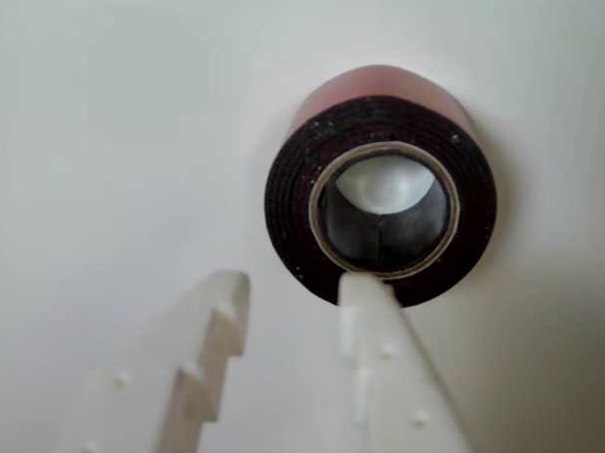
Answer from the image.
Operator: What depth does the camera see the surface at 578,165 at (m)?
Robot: From where the picture was taken, the surface at 578,165 is about 0.130 metres away.
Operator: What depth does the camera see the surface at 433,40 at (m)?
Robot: From where the picture was taken, the surface at 433,40 is about 0.122 metres away.
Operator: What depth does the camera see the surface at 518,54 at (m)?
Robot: From where the picture was taken, the surface at 518,54 is about 0.121 metres away.
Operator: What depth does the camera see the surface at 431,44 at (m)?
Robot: From where the picture was taken, the surface at 431,44 is about 0.122 metres away.
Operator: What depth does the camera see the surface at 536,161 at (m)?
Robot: From where the picture was taken, the surface at 536,161 is about 0.131 metres away.
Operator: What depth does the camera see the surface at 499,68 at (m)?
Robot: From where the picture was taken, the surface at 499,68 is about 0.123 metres away.
